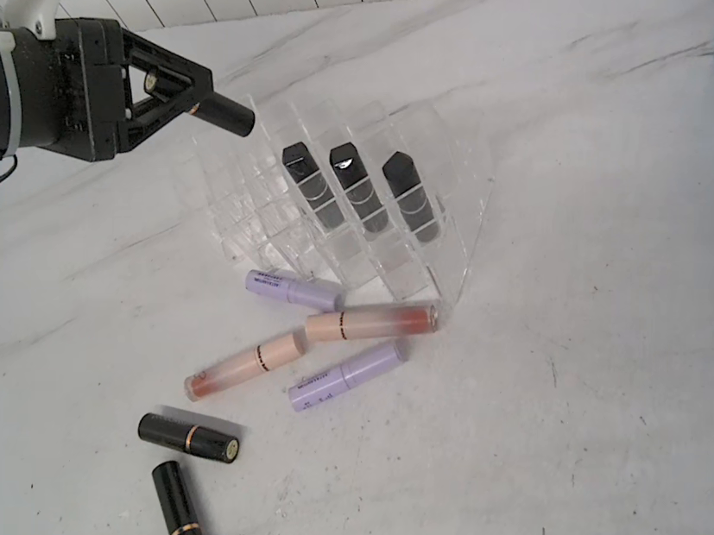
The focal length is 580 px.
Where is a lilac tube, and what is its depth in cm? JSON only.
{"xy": [376, 359], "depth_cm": 38.9}
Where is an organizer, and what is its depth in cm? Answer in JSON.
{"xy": [354, 233], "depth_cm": 44.6}
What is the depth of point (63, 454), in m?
0.47
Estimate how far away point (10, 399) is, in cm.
51.6
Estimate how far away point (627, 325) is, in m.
0.35
